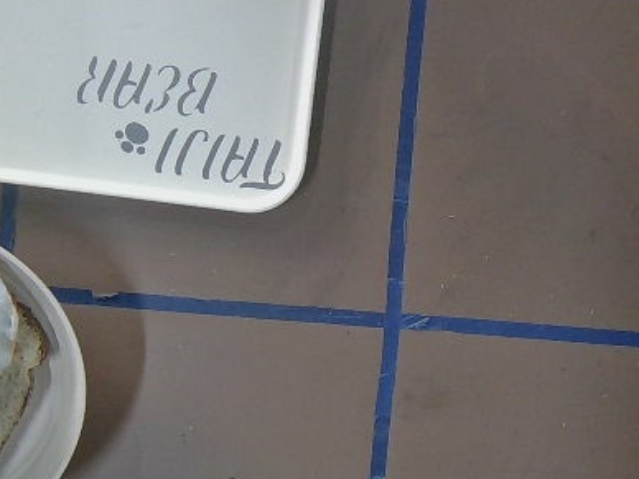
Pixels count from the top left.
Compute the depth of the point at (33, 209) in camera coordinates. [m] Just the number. 0.49
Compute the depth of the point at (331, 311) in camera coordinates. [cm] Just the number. 49
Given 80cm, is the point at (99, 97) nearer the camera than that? Yep
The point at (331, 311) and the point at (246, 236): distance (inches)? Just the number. 3
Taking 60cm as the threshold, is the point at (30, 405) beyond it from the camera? Nope
